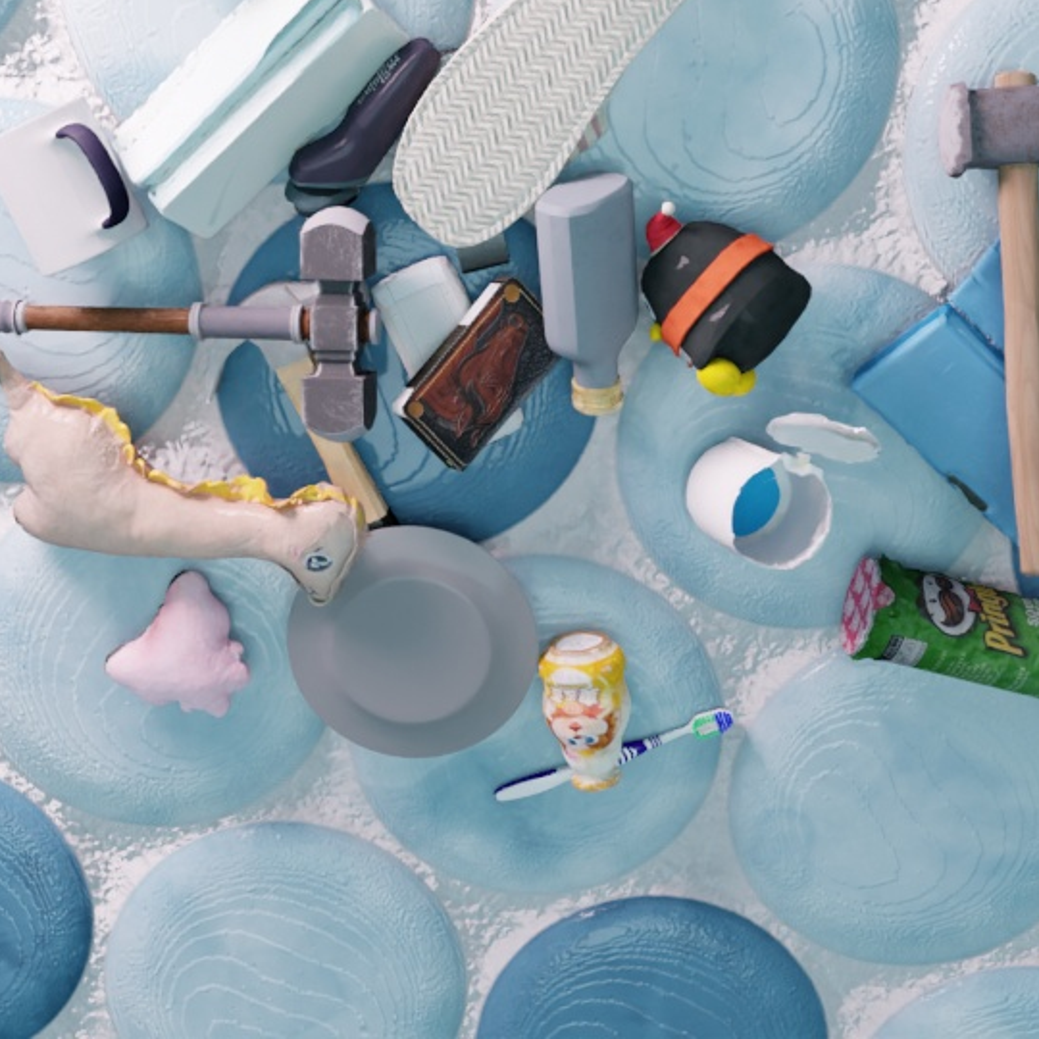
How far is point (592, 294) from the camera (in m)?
1.158
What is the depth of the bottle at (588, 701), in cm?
126.1
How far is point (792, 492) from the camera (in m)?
1.130
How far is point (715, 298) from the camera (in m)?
1.127
